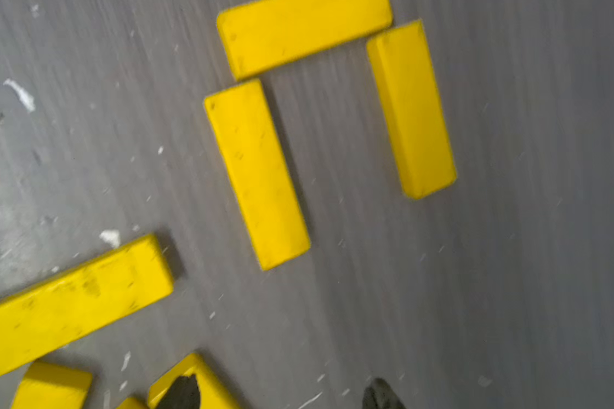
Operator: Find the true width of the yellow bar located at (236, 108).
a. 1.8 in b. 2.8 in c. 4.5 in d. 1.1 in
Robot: d. 1.1 in
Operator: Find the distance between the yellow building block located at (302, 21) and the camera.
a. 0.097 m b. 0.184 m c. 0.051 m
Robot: b. 0.184 m
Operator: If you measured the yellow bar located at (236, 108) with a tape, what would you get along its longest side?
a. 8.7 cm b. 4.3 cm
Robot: a. 8.7 cm
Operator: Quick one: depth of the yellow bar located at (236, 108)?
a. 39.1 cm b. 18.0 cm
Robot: b. 18.0 cm
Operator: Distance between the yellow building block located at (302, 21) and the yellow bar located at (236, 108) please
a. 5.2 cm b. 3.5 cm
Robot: a. 5.2 cm
